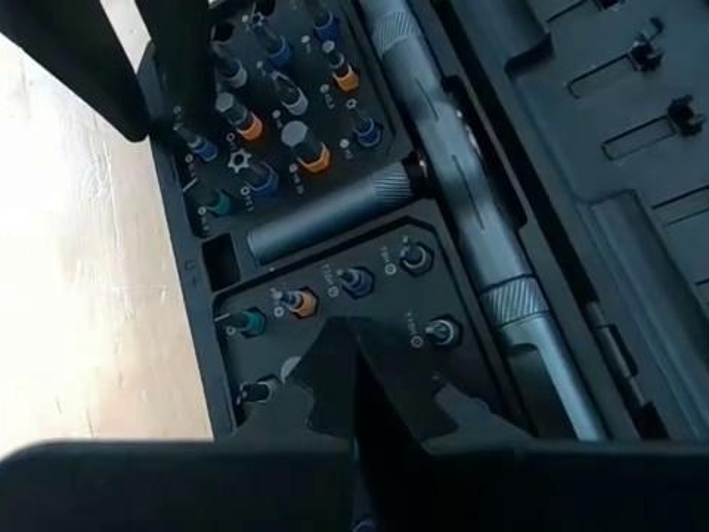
What's the depth of the surface at 118,152 in this frame? Roughly is fine.
0.16 m.
I want to know how far the surface at 531,433 is from the camera. Roughly is fine.
0.10 m.
which is nearer, the surface at 14,62 or the surface at 367,361
The surface at 367,361.
The surface at 393,377: more than 0.04 m from the lens or not? Write 1 for yes and 0 for no.
1
Figure out whether the surface at 25,87 or the surface at 276,121 is nearer the camera.
The surface at 276,121.
how far away is the surface at 531,433 from the surface at 367,361
Roughly is fine.
0.04 m.
Any idea how far the surface at 393,377 is from the surface at 25,87? Roughly is fine.
0.20 m.
